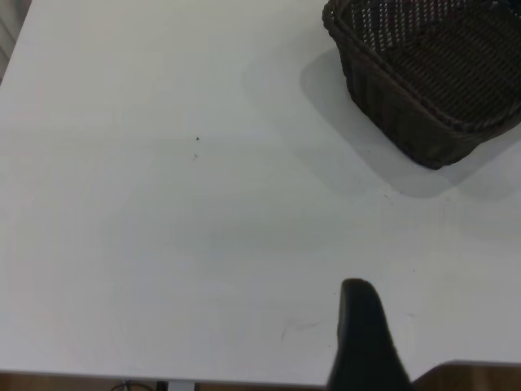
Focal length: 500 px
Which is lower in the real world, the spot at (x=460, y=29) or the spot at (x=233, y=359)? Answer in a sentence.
Of the spot at (x=460, y=29) and the spot at (x=233, y=359), the spot at (x=233, y=359) is lower.
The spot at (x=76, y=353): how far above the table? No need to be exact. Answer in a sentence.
The spot at (x=76, y=353) is 0 mm above the table.
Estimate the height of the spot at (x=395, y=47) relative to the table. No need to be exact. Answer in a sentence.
Measured up from the table, the spot at (x=395, y=47) is at 24 mm.
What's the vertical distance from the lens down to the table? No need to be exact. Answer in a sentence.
The camera is 425 mm above the table.
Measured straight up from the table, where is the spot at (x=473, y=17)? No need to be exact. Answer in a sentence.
The spot at (x=473, y=17) is 35 mm above the table.
